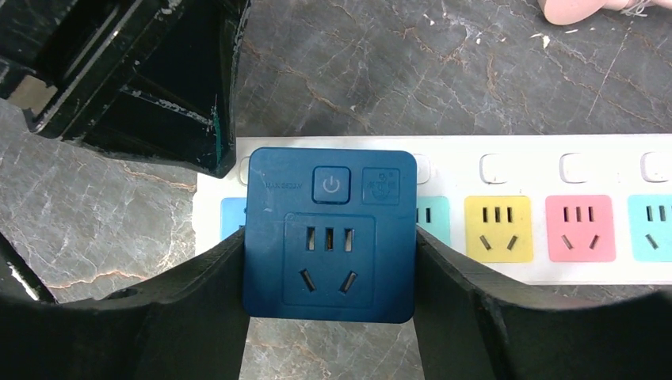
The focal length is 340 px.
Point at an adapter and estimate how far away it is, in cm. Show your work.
Pixel: (330, 227)
Endpoints: (327, 319), (333, 149)
Apparent span = √((333 − 327)² + (319 − 149)²) = 170 px
Actual span ≈ 5.8 cm
Depth = focal length × actual span ÷ apparent span = 340 × 5.8 ÷ 170 = 11.6 cm
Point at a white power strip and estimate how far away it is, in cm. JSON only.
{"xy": [612, 165], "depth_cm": 17.5}
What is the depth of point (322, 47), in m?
0.22
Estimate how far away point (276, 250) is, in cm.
11.6
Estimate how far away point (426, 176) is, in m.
0.18
